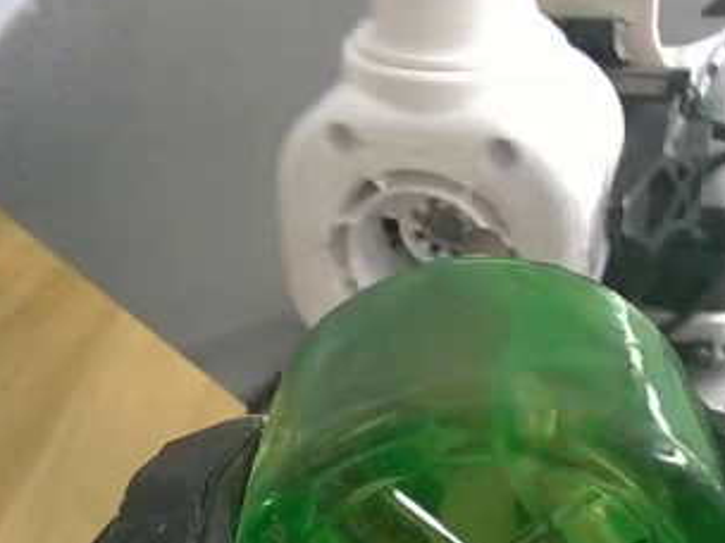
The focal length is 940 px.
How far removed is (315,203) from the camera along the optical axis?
6.17 inches

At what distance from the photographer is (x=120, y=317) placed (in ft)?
1.895

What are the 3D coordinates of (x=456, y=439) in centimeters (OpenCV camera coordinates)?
(0.7, 1.3, 7.3)

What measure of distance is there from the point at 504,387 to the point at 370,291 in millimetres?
26

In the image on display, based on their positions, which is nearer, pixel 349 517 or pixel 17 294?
pixel 349 517

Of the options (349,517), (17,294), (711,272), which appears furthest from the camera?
(17,294)

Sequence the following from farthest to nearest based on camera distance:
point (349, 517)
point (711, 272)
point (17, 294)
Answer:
point (17, 294) > point (711, 272) > point (349, 517)

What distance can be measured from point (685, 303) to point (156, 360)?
40.8cm

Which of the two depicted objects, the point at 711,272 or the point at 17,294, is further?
the point at 17,294

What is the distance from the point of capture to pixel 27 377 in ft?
1.560

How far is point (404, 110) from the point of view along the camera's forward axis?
149 millimetres

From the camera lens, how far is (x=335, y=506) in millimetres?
75

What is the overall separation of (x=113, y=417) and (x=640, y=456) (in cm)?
46.2

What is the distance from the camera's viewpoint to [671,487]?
7.1 centimetres

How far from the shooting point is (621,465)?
7.0cm

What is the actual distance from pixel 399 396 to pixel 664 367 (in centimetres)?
2.7

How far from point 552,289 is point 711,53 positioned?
0.586ft

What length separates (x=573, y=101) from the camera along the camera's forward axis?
161mm

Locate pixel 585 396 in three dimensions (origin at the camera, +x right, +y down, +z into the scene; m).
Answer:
(0.018, 0.010, 0.075)

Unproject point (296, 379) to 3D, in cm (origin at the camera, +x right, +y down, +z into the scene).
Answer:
(-0.6, 1.0, 9.0)

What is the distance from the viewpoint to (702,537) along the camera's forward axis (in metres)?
0.072
